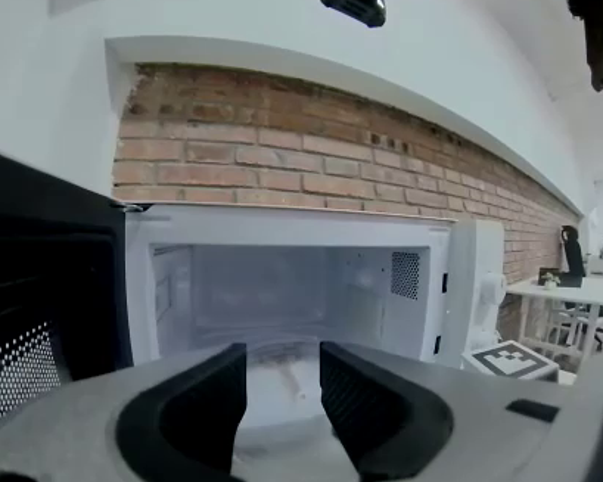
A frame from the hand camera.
Q: How far is the point at <246, 174> from me, looking through this camera? (in cm)
A: 53.8 cm
Q: Where along the depth axis is the point at <217, 212>, counting from the camera? (in cm)
A: 16.4 cm
Q: Depth estimate for the point at <342, 323>, please. (in cm)
A: 40.6 cm
